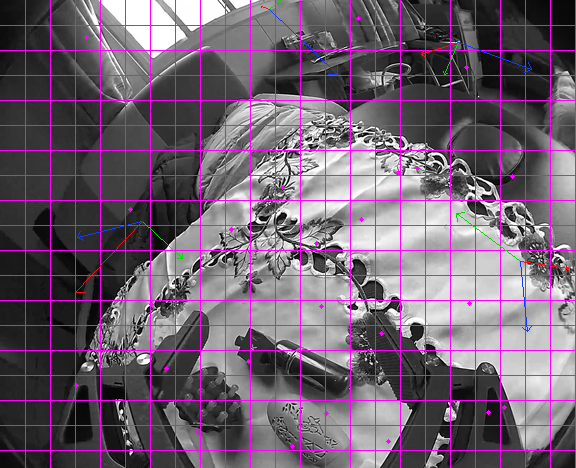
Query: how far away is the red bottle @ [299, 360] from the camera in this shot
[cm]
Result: 15.4 cm
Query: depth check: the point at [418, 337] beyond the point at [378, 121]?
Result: no
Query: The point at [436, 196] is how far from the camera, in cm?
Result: 18.9 cm
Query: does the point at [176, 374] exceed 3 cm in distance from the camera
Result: yes
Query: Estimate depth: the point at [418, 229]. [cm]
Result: 18.4 cm
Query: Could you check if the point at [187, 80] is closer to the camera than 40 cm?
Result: no
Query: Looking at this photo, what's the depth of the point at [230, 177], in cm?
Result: 45.0 cm
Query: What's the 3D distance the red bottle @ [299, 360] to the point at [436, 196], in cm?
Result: 20.8 cm
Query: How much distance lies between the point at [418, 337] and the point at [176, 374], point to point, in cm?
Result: 16.0 cm
